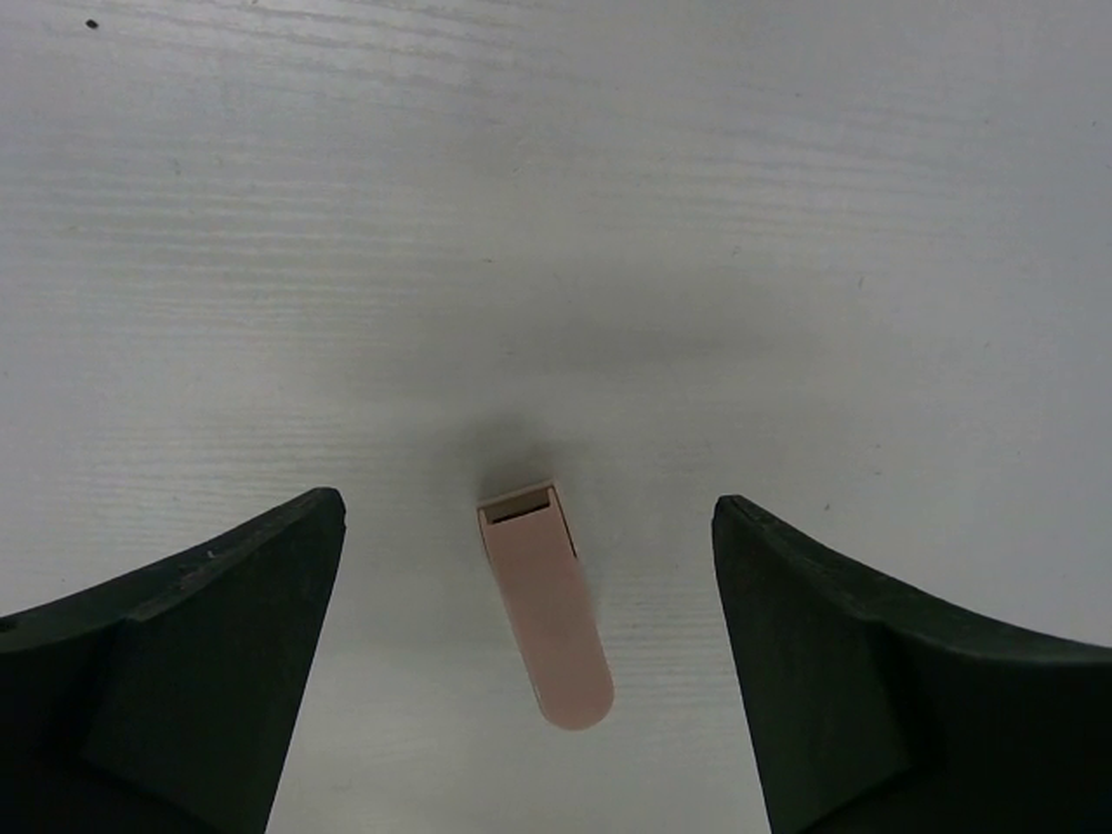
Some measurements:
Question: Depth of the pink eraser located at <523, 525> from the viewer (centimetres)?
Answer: 18.5cm.

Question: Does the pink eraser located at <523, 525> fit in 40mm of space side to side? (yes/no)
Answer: Yes.

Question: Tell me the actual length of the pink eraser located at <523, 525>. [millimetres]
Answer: 69mm.

